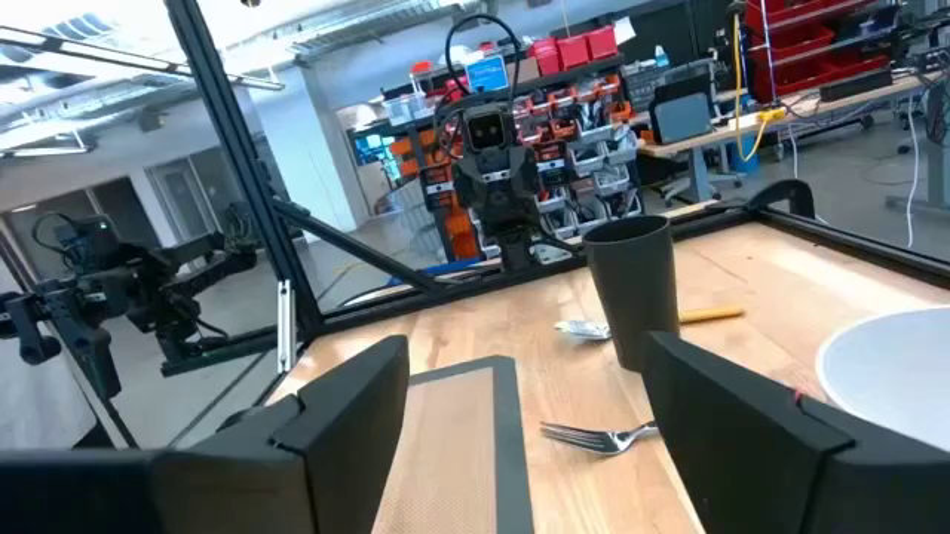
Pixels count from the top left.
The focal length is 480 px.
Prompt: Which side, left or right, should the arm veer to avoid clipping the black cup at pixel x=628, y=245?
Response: Left.

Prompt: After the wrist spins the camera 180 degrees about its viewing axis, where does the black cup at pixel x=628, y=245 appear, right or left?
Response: Left.

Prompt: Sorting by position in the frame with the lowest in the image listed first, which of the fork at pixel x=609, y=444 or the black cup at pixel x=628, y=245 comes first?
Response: The fork.

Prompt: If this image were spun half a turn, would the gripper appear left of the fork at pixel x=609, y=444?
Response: No.

